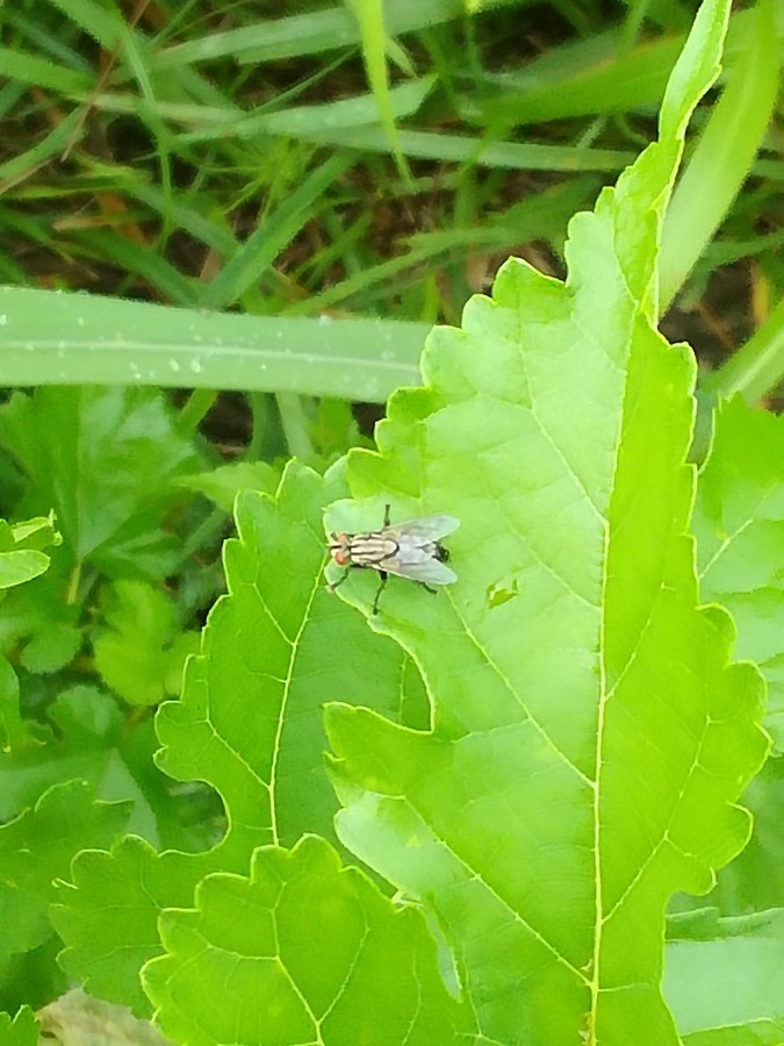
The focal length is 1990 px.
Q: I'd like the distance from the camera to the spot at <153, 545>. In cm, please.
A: 28.8 centimetres
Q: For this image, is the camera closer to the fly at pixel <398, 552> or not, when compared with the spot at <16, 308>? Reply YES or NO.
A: YES
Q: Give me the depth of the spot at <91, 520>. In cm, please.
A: 28.5 centimetres
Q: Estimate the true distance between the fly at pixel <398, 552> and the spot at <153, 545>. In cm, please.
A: 9.6 centimetres
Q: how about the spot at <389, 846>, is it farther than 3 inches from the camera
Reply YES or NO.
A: YES
